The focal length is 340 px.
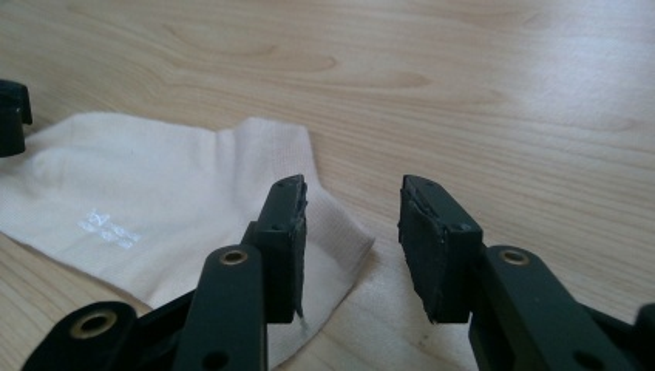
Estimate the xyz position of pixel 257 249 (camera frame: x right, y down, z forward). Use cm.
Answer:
(-1.4, 1.3, 7.0)

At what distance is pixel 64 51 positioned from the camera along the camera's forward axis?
242mm

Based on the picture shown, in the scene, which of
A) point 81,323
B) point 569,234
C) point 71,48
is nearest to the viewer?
point 81,323

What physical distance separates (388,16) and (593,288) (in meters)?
0.17

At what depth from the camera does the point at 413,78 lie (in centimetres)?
16.6

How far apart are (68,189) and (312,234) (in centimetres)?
13.2

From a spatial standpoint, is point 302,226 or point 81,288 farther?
point 81,288

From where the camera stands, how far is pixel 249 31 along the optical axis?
0.21 m

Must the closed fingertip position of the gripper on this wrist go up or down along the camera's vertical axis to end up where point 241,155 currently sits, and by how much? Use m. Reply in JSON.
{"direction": "up", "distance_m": 0.020}

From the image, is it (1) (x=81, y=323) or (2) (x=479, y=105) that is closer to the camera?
(1) (x=81, y=323)

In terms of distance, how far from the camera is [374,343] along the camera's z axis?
107 mm

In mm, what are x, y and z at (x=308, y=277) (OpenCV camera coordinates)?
(-7, 33, 119)

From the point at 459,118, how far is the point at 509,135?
2.1 cm

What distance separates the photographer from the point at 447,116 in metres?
0.15

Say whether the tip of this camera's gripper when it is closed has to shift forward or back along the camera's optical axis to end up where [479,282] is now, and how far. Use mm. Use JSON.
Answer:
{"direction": "back", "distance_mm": 42}

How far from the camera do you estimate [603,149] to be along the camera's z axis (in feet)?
0.42

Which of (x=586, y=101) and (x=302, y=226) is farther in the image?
(x=586, y=101)

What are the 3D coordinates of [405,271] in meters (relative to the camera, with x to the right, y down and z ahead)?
(0.027, 0.030, 0.117)

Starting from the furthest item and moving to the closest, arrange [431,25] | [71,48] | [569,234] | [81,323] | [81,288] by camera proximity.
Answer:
[71,48] → [431,25] → [81,288] → [569,234] → [81,323]

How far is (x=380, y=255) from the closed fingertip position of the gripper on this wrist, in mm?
23

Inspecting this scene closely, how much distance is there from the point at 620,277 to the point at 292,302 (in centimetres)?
10.4

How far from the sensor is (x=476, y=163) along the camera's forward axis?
0.441 feet

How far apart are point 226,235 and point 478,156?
10.3cm

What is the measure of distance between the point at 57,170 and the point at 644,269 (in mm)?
243

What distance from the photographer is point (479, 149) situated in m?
0.14

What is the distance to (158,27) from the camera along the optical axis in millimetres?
237

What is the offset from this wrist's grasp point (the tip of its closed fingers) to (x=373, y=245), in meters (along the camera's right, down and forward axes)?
(0.008, 0.015, 0.011)
